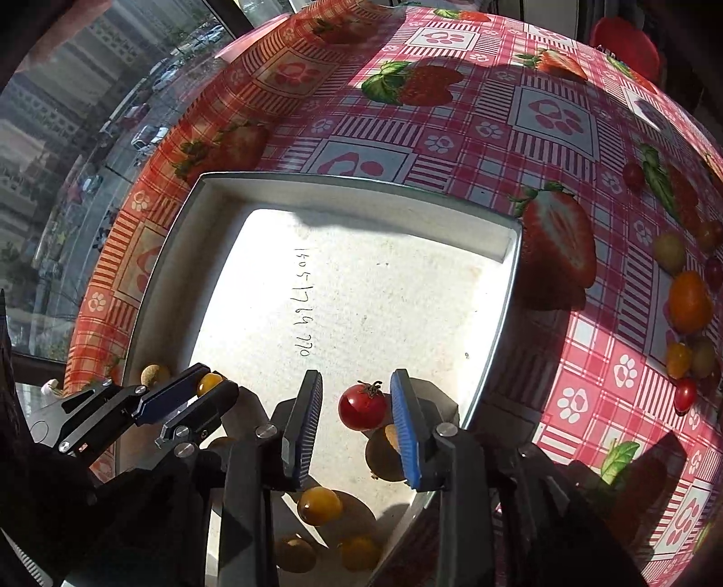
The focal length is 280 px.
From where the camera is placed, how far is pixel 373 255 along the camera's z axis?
0.147m

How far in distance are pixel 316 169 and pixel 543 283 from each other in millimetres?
164

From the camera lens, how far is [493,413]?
0.379ft

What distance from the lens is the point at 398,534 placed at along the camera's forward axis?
0.103 m

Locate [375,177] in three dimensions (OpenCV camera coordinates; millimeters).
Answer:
(13, -84, 164)

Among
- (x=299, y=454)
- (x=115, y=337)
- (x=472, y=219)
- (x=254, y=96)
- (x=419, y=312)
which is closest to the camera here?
(x=299, y=454)

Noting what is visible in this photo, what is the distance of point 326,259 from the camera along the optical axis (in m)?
0.155

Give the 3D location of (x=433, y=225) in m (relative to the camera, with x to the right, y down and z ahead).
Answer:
(0.039, -0.041, 0.131)

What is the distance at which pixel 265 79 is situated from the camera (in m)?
0.203

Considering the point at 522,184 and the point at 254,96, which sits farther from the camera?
the point at 254,96

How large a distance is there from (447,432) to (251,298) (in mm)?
137

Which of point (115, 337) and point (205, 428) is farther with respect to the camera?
point (115, 337)

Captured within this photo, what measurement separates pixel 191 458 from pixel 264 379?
88mm

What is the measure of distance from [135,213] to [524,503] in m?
0.285

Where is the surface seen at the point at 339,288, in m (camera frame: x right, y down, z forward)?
(-0.008, -0.011, 0.149)

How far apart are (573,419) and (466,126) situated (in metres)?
0.194

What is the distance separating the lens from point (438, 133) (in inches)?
6.25

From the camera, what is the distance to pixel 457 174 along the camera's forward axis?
148 millimetres

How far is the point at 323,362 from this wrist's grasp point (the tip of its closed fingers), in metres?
0.023

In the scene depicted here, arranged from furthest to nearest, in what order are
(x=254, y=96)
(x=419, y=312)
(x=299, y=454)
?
(x=254, y=96), (x=419, y=312), (x=299, y=454)

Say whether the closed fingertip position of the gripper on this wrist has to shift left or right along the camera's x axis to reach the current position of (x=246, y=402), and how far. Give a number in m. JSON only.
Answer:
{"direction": "left", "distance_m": 0.066}

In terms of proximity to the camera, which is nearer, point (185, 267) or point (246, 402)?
point (246, 402)

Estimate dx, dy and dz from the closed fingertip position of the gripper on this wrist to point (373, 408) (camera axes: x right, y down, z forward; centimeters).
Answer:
(0.7, 0.6, -1.7)

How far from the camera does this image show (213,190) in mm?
177

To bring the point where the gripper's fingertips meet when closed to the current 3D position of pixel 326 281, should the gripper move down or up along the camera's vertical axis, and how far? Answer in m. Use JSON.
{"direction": "up", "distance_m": 0.052}

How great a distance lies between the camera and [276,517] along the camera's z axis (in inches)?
5.12

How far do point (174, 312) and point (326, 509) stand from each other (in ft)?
0.571
